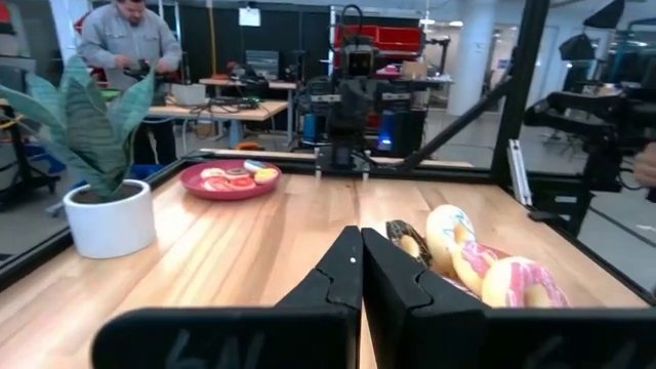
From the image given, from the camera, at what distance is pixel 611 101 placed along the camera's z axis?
0.693 m

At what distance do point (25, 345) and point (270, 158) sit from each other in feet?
1.925

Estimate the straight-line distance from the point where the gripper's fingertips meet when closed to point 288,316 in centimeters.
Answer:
7.5

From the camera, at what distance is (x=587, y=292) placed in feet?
1.309

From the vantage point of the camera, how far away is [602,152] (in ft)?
2.326

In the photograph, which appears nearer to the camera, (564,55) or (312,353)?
(312,353)

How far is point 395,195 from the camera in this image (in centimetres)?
67.1

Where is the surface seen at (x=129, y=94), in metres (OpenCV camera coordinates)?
(-0.263, -0.122, 0.431)

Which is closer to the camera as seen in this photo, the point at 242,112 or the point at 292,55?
the point at 242,112

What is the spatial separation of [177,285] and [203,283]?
0.028 m

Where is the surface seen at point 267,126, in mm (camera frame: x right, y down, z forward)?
(-691, -667, 3608)

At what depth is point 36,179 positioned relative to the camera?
275.9cm

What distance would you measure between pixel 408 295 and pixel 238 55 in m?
4.434

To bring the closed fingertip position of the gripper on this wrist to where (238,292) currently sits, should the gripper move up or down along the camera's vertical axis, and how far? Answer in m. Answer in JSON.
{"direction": "down", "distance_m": 0.098}

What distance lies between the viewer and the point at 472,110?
0.712 meters

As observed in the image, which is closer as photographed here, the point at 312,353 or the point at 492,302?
the point at 312,353

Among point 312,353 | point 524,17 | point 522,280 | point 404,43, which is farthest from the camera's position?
point 404,43

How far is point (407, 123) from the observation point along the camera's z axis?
127.61 inches

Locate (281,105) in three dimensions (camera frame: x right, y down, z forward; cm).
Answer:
(-35.9, -60.4, 241.7)

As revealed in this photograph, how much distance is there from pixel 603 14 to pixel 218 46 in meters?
4.417

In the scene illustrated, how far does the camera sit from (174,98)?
2360 mm

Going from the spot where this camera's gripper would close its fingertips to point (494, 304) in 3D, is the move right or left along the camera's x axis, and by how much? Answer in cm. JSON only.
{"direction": "right", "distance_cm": 13.5}

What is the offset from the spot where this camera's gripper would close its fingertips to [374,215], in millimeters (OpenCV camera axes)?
(66, 29, 467)

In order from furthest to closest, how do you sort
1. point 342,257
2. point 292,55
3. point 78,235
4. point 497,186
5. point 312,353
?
point 292,55, point 497,186, point 78,235, point 342,257, point 312,353

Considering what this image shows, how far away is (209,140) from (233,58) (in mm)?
1706

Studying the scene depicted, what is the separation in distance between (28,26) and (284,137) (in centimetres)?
328.5

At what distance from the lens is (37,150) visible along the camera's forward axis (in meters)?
2.797
